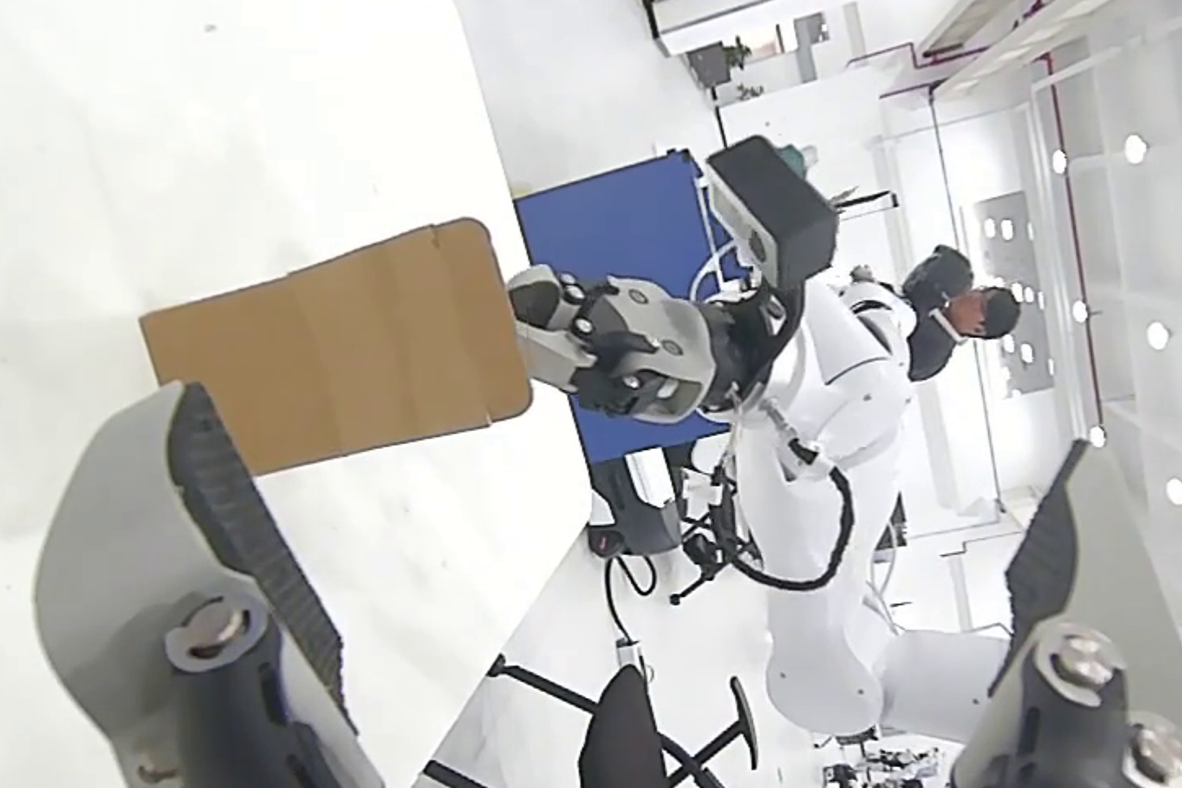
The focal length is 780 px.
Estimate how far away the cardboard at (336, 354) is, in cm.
31.9
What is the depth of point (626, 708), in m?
1.72
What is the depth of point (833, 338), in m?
0.46
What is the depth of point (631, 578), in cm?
330.9
